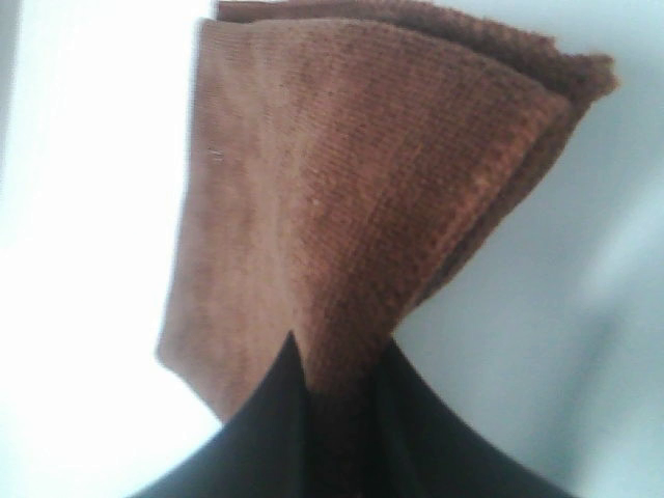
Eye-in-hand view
Seen from the camera, the towel located at [363, 176] lies at a depth of 10.4cm.
The depth of pixel [103, 107] is 27.4cm.
Comparing pixel [70, 108] and pixel [357, 148], the smaller distance from the camera belongs to pixel [357, 148].
Pixel [498, 330] appears at a camera distance of 16.4cm.
Looking through the camera, pixel [575, 254] is about 15.0cm away.
The depth gap between pixel [340, 139] and the farther pixel [219, 271] is 11.9cm.
The straight-line distance between pixel [219, 271] and the towel located at [363, 176] is 13.9cm.
